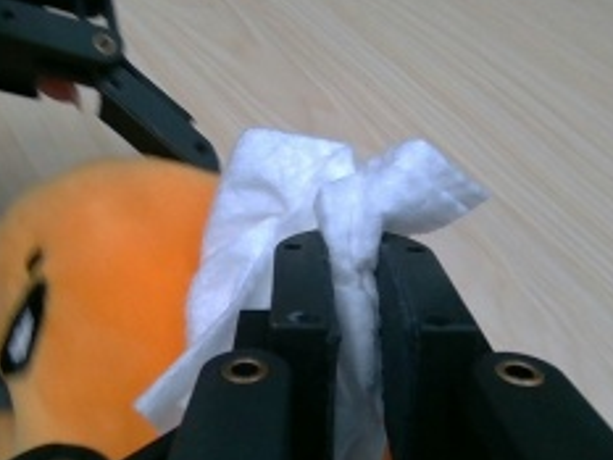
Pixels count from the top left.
How far is pixel <580, 106> away from pixel <90, 138>?
(A) 77 mm (B) 513 mm (C) 145 mm (D) 273 mm
Answer: D
How far off is pixel <198, 319> from whoever took this picture?
(A) 98 mm (B) 55 mm
Answer: A
Is pixel <580, 106> less than 620 mm out from the lens?
(A) No (B) Yes
Answer: B
Checking: how far is pixel <566, 408> from my camera right now?
(A) 41 mm (B) 61 mm (C) 28 mm
Answer: B
how far away is pixel <466, 132> from pixel <80, 316>
(A) 139 mm (B) 242 mm
Answer: B
